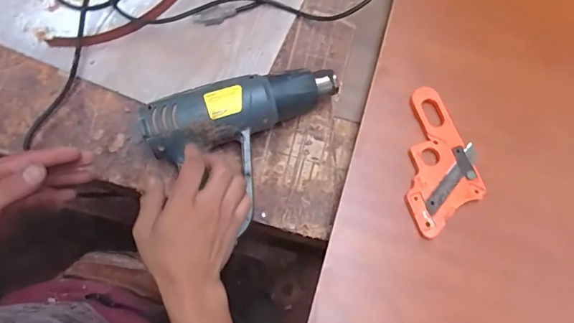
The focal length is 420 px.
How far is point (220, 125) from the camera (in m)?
0.495
